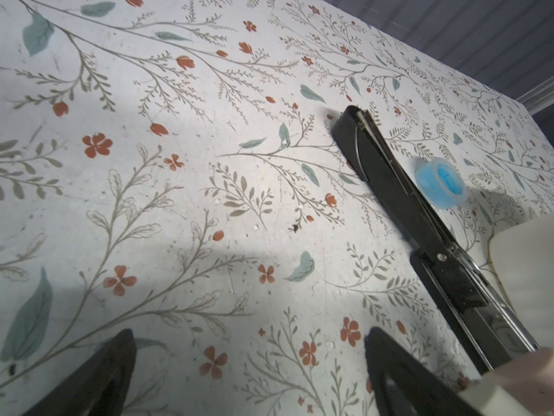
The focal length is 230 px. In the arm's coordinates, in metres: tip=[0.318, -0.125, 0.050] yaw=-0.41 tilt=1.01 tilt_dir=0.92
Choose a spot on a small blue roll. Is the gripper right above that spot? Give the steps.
Small blue roll: at (440, 182)
Going straight down, the gripper lands at: (222, 343)
Error right in the picture ≈ 0.218 m
Error up in the picture ≈ 0.134 m
Picture right, in the arm's axes = (cos(yaw), sin(yaw)) = (cos(-0.41), sin(-0.41)) = (0.917, -0.399)
Picture up, in the arm's axes = (-sin(yaw), cos(yaw)) = (0.399, 0.917)
Move = error right · picture right + error up · picture up = 0.218 · (0.917, -0.399) + 0.134 · (0.399, 0.917) = (0.253, 0.036) m
Goal = tip + move = (0.318, -0.125) + (0.253, 0.036) = (0.571, -0.089) m
Distance to move = √(0.253² + 0.036²) = 0.256 m
Lined up (within 0.02 m)? 0.256 ≥ 0.02, so no
